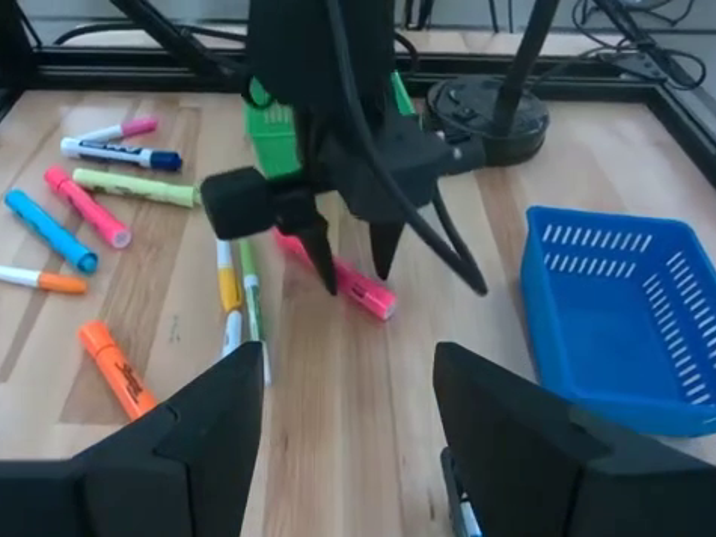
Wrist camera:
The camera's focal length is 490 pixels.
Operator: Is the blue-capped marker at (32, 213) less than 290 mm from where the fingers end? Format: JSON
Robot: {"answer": false}
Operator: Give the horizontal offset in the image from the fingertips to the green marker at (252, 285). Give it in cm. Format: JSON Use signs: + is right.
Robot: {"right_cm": -4.8}
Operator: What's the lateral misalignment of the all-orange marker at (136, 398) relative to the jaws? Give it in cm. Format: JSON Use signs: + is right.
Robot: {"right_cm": -11.1}
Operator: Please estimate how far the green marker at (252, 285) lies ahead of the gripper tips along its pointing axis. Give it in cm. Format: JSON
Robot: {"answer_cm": 24.0}
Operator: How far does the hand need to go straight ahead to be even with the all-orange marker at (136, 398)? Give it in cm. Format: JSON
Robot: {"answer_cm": 15.4}
